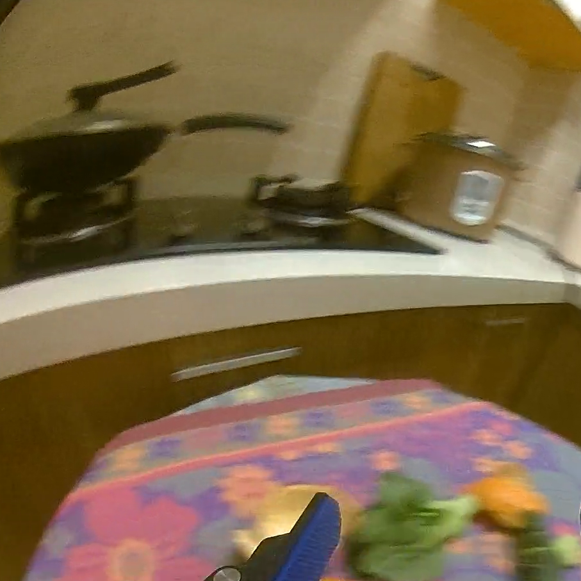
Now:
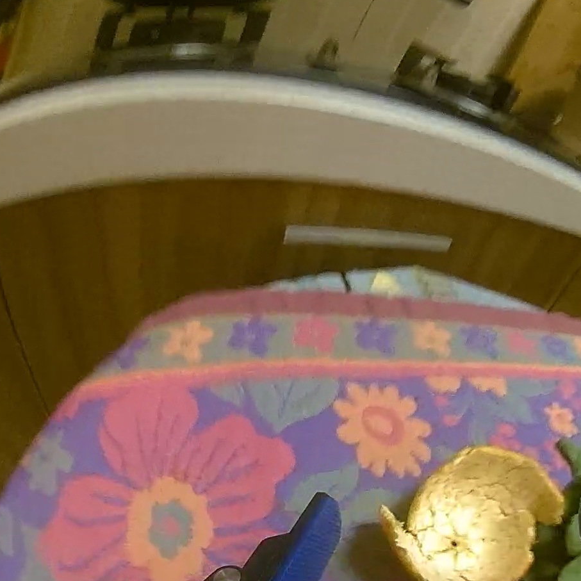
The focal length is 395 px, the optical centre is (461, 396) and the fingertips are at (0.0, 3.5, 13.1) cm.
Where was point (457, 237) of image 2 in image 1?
[301, 344]
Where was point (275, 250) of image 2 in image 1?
[169, 387]
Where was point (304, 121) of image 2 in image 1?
[165, 299]
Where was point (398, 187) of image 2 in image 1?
[242, 325]
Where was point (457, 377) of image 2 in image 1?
[300, 448]
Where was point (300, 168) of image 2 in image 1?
[170, 330]
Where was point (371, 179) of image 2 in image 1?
[220, 324]
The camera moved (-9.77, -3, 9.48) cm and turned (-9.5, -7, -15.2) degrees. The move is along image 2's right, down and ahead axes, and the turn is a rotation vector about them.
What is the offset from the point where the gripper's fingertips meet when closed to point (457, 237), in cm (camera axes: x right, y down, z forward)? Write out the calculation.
In image 1: (301, 344)
Lens distortion: too large to triangulate
Depth ≈ 32.7 cm
Right of the camera ≈ -0.3 cm
Down from the camera ≈ -13.9 cm
Offset = (right, down, depth) − fingertips = (-0.3, -13.9, 32.7) − (0.0, 3.5, 13.1) = (-0.3, -17.4, 19.6) cm
Between the fingers? no
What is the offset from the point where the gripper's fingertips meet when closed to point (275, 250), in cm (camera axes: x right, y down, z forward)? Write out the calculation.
In image 1: (169, 387)
Lens distortion: too large to triangulate
Depth ≈ 24.0 cm
Right of the camera ≈ -13.0 cm
Down from the camera ≈ -10.2 cm
Offset = (right, down, depth) − fingertips = (-13.0, -10.2, 24.0) − (0.0, 3.5, 13.1) = (-13.0, -13.7, 10.9) cm
Between the fingers? no
